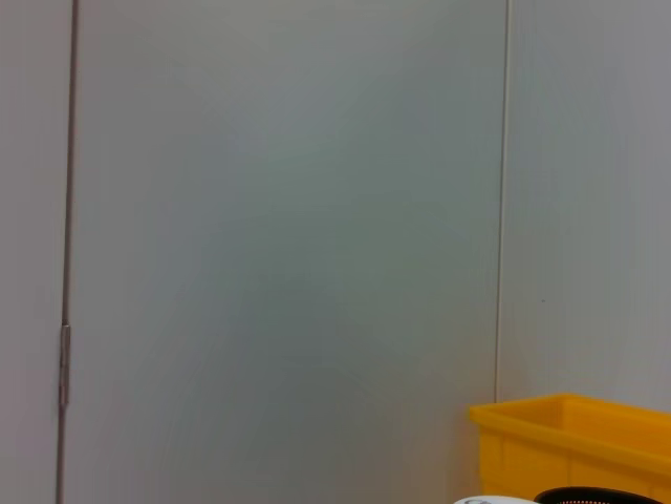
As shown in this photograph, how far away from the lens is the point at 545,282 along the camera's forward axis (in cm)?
66.5

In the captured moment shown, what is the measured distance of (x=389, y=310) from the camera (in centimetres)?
52.4

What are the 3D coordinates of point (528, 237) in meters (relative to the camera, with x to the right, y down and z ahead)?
(0.202, -0.017, 0.645)

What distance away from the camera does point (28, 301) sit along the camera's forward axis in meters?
0.358

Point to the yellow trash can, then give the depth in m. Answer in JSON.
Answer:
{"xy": [571, 442], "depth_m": 0.473}

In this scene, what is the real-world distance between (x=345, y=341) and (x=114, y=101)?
24.0cm

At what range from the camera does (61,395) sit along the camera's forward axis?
370mm

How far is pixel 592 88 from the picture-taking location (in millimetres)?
719

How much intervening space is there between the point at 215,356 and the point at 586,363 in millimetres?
470

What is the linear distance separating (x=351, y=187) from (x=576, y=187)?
32.2 centimetres

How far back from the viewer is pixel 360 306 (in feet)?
1.655

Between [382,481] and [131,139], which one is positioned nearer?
[131,139]

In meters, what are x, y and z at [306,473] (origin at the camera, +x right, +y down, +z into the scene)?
(-0.016, 0.161, 0.475)

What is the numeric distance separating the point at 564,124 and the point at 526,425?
13.43 inches

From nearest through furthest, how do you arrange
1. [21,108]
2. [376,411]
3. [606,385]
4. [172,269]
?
[21,108] → [172,269] → [376,411] → [606,385]

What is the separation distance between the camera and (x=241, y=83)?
43.6 centimetres

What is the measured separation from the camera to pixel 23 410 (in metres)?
0.358
